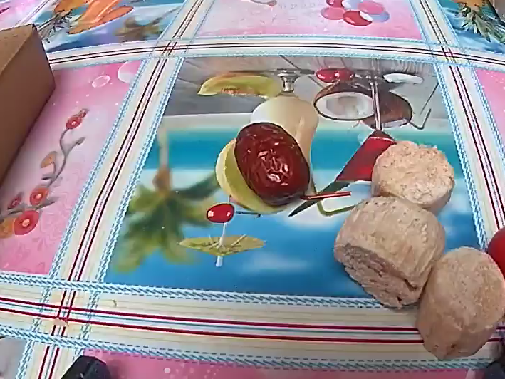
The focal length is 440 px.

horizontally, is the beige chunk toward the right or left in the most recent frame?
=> right
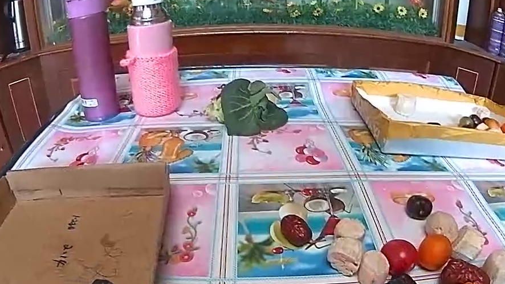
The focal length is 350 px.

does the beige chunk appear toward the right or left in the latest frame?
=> right
